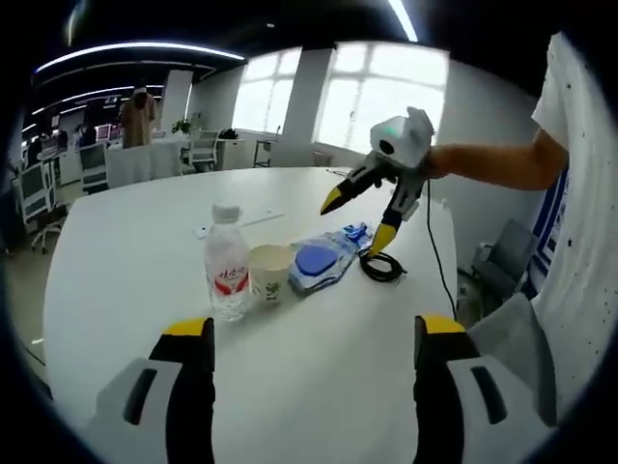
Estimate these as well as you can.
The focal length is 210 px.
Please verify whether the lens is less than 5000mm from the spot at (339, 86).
yes
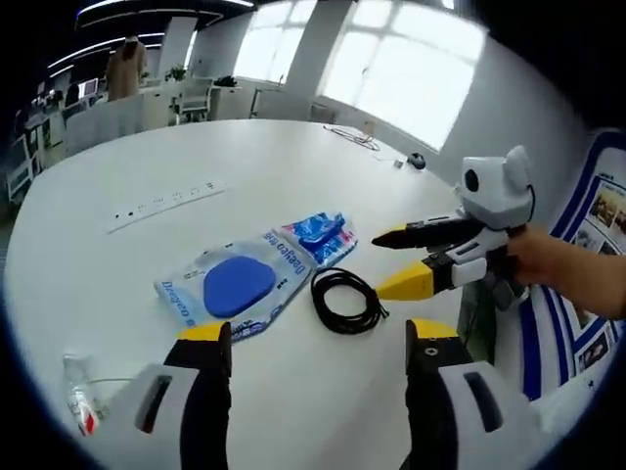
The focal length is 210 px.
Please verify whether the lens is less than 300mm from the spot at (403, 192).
no
